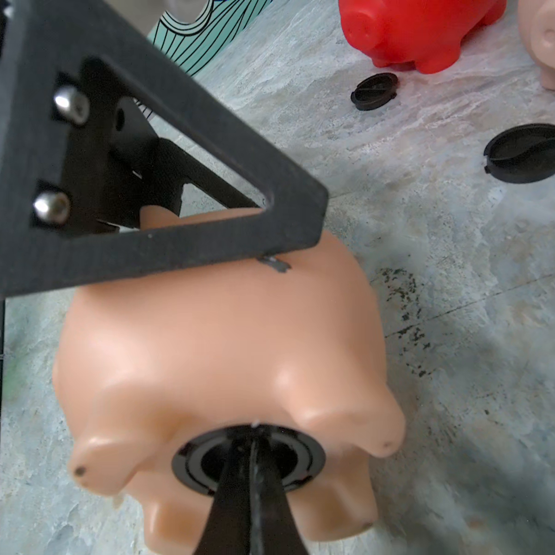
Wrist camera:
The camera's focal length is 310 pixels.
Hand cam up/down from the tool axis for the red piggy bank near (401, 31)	up
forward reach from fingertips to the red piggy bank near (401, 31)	7.5 inches
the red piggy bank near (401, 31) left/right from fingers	right 4.0 inches
